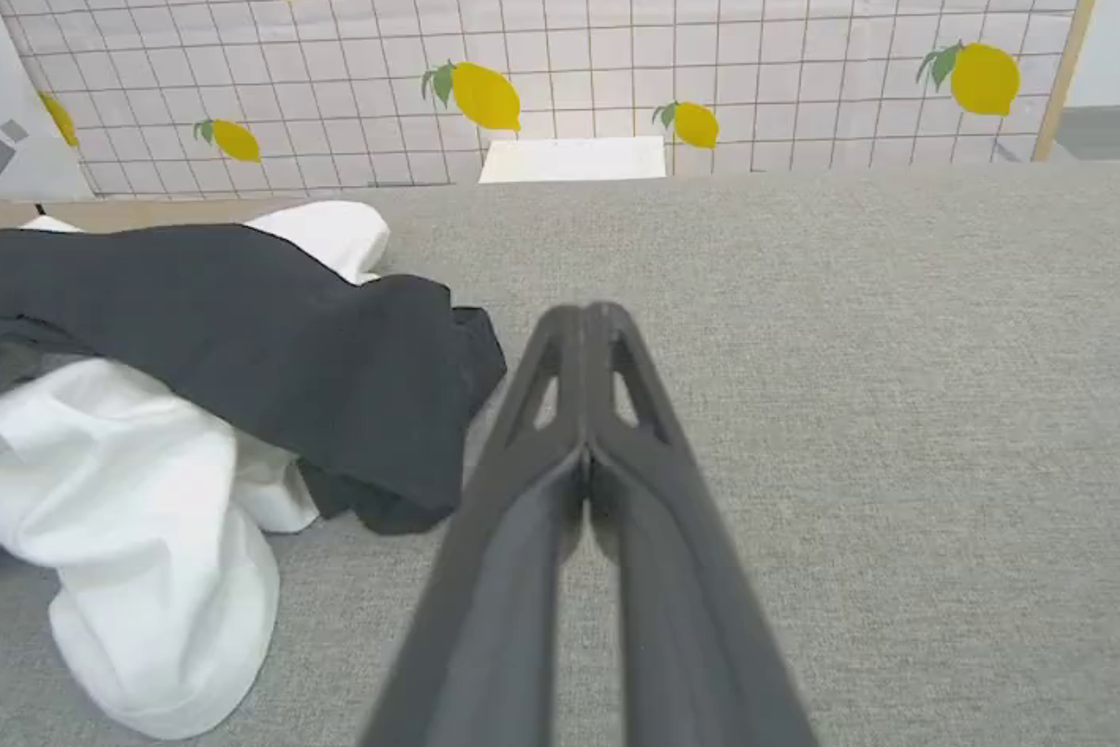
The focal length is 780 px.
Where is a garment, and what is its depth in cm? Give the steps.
Position in the image: (163, 427)
Endpoints: (60, 368), (255, 679)
Size in pixels = sqrt((255 - 60)^2 + (679 - 368)^2) = 367 px
Actual size ≈ 11.0 cm
Distance = focal length * actual size / size in pixels = 780 * 11.0 / 367 = 23.4 cm
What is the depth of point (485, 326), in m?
0.305
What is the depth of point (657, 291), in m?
0.367
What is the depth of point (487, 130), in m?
1.004
